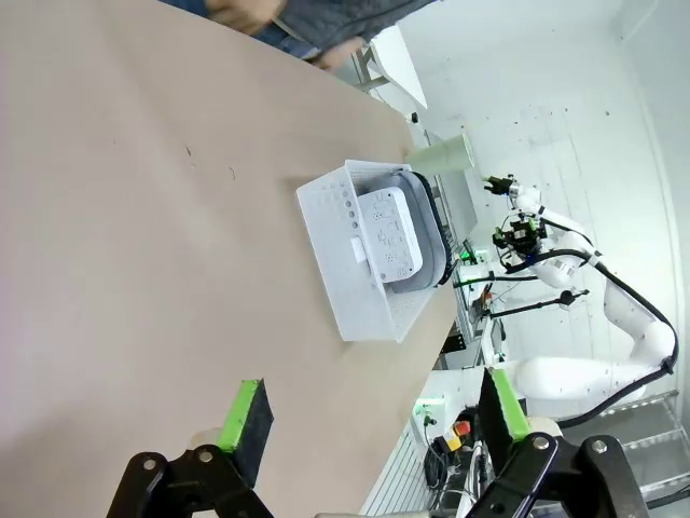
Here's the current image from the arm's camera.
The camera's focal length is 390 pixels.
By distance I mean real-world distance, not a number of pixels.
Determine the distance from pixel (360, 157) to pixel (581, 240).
~73.7 centimeters
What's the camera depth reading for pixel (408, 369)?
~64.4 centimeters
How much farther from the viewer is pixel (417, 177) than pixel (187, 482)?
~50.8 centimeters
